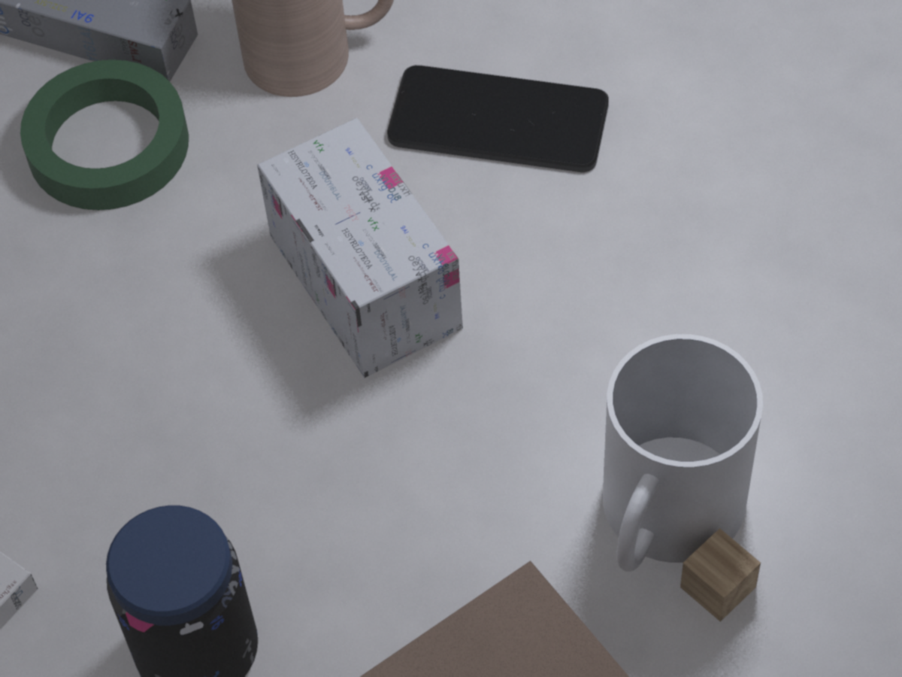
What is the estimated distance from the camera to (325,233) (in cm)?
127.0

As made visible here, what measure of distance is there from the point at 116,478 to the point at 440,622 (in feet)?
0.766

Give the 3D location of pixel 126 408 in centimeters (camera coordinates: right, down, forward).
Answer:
(-20.0, 4.3, 129.9)

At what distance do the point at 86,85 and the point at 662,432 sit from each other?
18.18 inches

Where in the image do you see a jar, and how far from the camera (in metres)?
(180,596), 1.101 metres

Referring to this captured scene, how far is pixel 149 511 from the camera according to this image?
1129 mm

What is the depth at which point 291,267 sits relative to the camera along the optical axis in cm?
135.0

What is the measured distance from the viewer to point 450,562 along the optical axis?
1.233 metres

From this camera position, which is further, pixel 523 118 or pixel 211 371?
pixel 523 118

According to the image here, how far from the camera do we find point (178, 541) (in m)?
1.118

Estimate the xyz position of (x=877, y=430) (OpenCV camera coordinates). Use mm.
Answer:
(257, 56, 1270)

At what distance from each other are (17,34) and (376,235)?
0.354m

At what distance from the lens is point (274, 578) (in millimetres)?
1231

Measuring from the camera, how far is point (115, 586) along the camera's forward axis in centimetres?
110.5

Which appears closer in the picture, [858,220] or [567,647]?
[567,647]

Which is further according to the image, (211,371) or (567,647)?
(211,371)

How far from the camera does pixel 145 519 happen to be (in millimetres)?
1126

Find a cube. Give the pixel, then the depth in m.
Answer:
(720,575), 1.187 m

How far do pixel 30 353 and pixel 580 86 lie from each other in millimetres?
405
